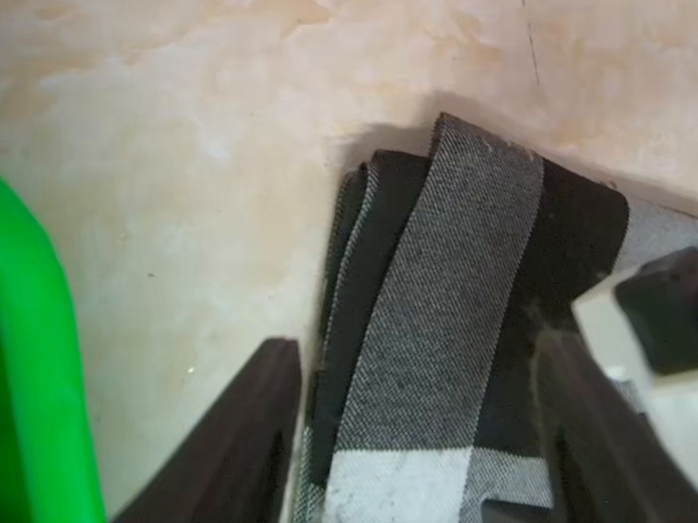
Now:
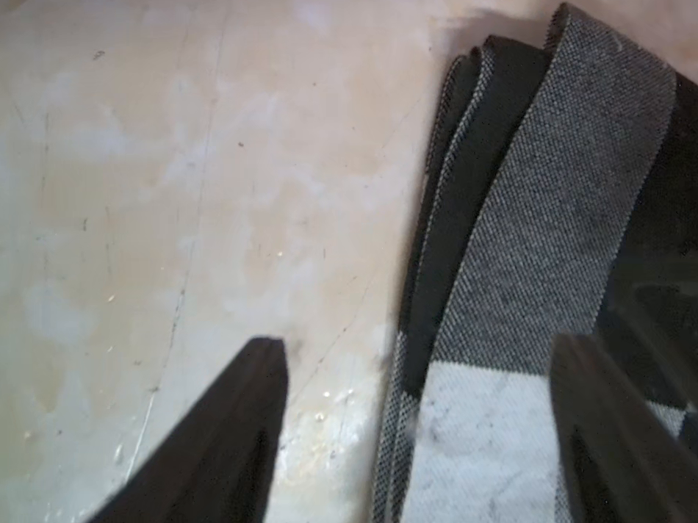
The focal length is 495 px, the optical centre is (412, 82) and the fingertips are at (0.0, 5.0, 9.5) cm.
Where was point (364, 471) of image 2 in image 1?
out of view
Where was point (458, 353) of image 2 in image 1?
[359, 441]
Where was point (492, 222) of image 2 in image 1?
[385, 317]
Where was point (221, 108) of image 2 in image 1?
[131, 244]
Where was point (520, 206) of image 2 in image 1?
[410, 299]
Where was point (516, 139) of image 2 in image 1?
[403, 240]
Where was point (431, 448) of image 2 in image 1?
out of view
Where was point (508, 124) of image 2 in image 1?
[395, 227]
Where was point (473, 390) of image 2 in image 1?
[375, 472]
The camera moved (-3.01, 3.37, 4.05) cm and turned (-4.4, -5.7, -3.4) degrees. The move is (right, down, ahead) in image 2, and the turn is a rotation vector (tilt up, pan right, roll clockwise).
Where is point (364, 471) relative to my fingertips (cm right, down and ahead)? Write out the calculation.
In image 1: out of view, so can't triangulate
Estimated depth: about 21.3 cm
Right of the camera: about -2.0 cm
Down from the camera: about 15.7 cm
Offset = (right, down, depth) - fingertips = (-2.0, 15.7, 21.3) - (0.0, 5.0, 9.5) = (-2.0, 10.7, 11.8) cm
Is that point where the fingertips would close? no
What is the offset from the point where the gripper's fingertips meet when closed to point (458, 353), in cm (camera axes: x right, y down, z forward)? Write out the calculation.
In image 1: (359, 441)
Lens distortion: small
With the camera's turn undone = (359, 441) rotated by (4.4, 5.7, 3.4) degrees = (391, 382)
Disparity in x = 391 - 458 = -67 px
Pixels from centre = 391 - 412 = -21 px
Depth = (focal length * move right - pixels from centre * move ahead) / disparity = (495 * (-3.01) - (-21) * 4.05) / (-67) = (-1489.95 - (-85.05)) / (-67) = -1404.9 / (-67) = 21.0 cm
Right of the camera: about 1.9 cm
Down from the camera: about 10.8 cm
Offset = (right, down, depth) - fingertips = (1.9, 10.8, 21.0) - (0.0, 5.0, 9.5) = (1.9, 5.8, 11.5) cm
Is that point where the fingertips would close? no
